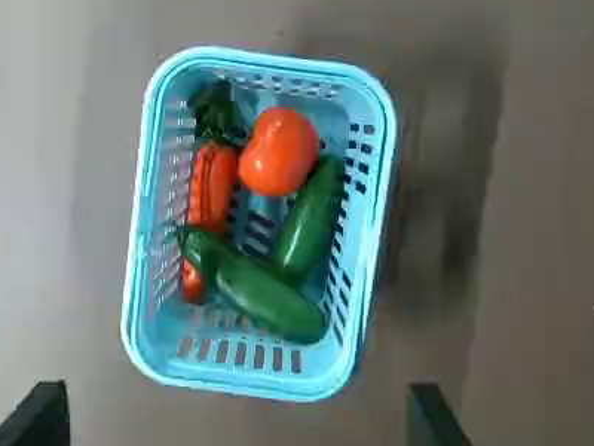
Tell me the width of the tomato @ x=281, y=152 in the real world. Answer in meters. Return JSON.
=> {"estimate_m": 0.065}
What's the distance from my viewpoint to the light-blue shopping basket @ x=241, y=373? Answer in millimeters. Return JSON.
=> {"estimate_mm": 477}
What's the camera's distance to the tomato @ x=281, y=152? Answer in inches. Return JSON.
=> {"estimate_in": 20.7}
